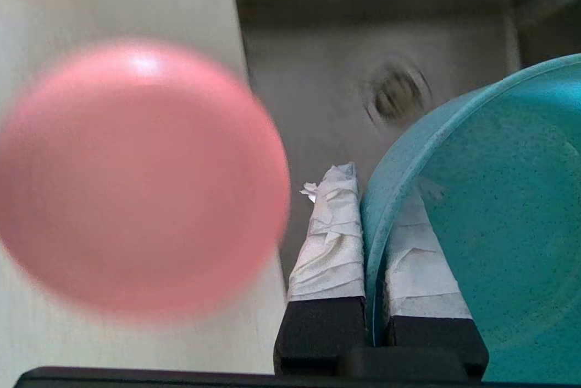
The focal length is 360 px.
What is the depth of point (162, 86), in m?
0.263
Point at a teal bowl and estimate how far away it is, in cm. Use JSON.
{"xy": [540, 160], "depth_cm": 14.4}
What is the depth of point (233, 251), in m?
0.283
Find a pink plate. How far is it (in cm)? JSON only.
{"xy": [137, 178], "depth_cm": 27.0}
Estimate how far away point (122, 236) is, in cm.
26.6
